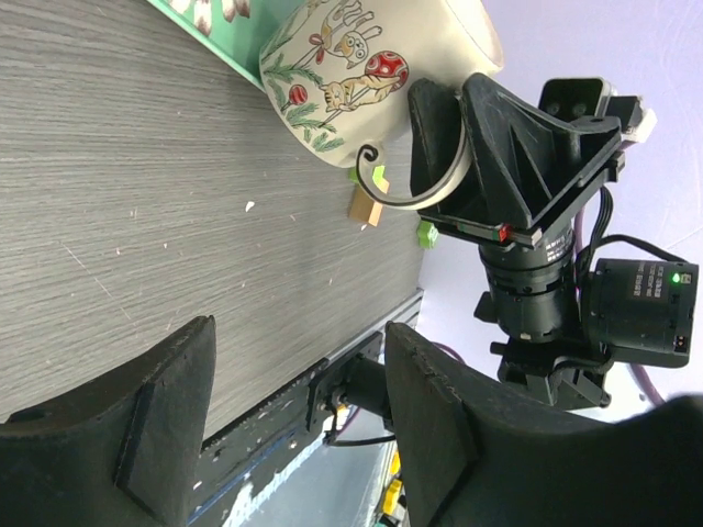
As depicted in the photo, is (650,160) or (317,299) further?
(650,160)

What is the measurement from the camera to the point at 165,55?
9.57 inches

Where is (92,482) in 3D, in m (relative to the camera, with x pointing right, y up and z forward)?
(-0.033, -0.028, 0.058)

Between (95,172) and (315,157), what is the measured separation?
0.724ft

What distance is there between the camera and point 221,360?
366 millimetres

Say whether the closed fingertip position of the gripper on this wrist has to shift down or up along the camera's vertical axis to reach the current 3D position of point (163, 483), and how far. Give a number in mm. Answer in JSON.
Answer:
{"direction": "down", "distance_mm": 24}

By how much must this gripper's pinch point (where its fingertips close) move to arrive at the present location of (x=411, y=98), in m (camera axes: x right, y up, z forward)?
(0.047, 0.104, 0.099)

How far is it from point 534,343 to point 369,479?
2.194 feet

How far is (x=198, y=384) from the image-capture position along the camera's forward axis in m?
0.115

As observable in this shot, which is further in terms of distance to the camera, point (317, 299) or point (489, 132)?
point (317, 299)

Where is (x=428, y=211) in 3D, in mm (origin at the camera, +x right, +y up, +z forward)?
(47, 32, 297)

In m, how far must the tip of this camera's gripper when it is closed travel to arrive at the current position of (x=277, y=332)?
0.295

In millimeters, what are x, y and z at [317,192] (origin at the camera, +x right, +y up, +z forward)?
(-32, 65, 434)

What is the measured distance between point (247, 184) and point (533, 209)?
189mm

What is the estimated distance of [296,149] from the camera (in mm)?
382

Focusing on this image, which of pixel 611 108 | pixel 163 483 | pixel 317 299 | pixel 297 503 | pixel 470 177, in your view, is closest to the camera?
pixel 163 483

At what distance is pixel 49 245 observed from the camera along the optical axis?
211 millimetres

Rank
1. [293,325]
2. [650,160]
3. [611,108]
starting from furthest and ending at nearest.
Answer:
[650,160] → [293,325] → [611,108]

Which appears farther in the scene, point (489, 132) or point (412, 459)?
point (489, 132)

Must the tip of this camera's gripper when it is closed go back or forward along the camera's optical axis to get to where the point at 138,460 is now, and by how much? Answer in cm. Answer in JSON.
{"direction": "back", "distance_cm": 7.5}

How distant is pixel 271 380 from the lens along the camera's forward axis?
0.452 meters

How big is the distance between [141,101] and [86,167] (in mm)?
46

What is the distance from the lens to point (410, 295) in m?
0.827

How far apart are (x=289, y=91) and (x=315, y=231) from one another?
189mm

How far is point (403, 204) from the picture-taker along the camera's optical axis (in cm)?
27.7

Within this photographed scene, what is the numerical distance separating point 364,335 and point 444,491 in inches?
23.07

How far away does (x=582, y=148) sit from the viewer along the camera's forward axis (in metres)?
0.279
